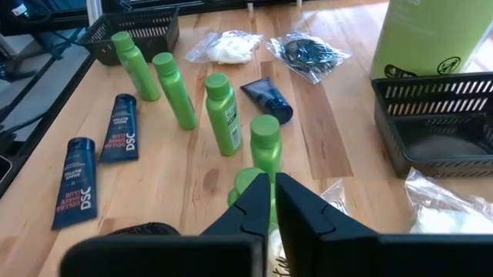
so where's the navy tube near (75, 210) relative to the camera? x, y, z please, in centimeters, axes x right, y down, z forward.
(-18.4, 7.5, 25.8)
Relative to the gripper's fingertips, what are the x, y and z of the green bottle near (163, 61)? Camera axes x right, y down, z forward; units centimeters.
(-10.4, -10.1, 15.4)
